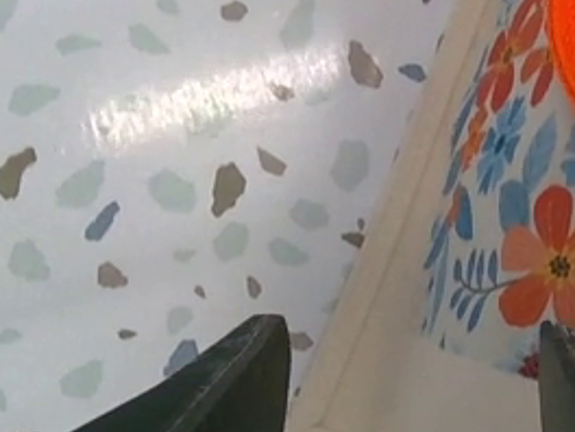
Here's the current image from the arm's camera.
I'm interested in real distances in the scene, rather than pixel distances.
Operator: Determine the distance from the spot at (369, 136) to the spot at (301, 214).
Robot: 4.2 centimetres.
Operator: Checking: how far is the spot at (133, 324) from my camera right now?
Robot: 32.9 centimetres.
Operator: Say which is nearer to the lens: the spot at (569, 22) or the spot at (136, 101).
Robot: The spot at (569, 22).
